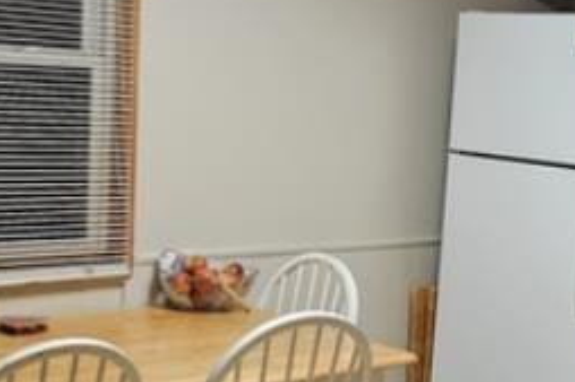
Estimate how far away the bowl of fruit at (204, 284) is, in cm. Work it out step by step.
Opposite edges: (154, 272), (252, 288)
Physical span ≈ 29.1 cm
Apparent span = sqrt((252 - 154)^2 + (288 - 272)^2) = 99 px
Focal length ≈ 1350 px
Depth = focal length * physical span / apparent span = 1350 * 29.1 / 99 = 396.8 cm
